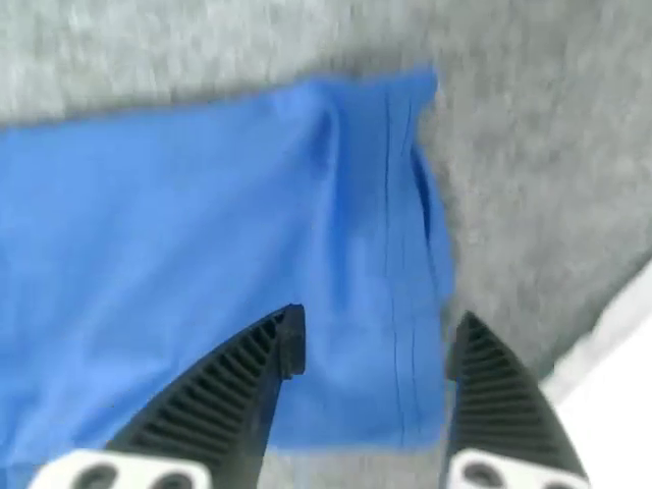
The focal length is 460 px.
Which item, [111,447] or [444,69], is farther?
[444,69]

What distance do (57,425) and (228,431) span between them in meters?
0.144

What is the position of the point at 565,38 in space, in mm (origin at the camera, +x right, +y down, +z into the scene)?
(81, -72, 161)

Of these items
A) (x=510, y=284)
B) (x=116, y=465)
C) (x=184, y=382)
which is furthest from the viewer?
(x=510, y=284)

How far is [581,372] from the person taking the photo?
0.181m

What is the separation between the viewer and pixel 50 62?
0.538ft

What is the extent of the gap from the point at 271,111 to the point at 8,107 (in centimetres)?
9.7

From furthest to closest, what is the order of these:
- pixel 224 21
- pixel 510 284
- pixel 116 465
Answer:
pixel 510 284, pixel 224 21, pixel 116 465

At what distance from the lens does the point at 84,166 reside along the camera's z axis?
0.175 metres

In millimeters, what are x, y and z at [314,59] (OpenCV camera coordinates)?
(-8, -66, 164)

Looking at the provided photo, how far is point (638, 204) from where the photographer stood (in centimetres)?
17.8

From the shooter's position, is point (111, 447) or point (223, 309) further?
point (223, 309)

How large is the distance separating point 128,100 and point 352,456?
0.180 meters

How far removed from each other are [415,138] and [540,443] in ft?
0.382

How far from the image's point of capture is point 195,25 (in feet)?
0.530

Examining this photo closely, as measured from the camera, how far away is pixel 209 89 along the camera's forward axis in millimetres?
167

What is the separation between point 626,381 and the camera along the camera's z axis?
178 millimetres

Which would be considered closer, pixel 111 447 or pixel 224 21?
pixel 111 447

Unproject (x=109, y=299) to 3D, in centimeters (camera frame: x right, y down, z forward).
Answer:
(-8.8, 2.1, 17.9)

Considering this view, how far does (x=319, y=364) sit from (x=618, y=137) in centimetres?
14.5

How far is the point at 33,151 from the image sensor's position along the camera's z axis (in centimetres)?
17.3

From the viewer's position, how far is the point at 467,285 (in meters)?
0.189

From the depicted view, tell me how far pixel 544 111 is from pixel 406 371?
115 millimetres
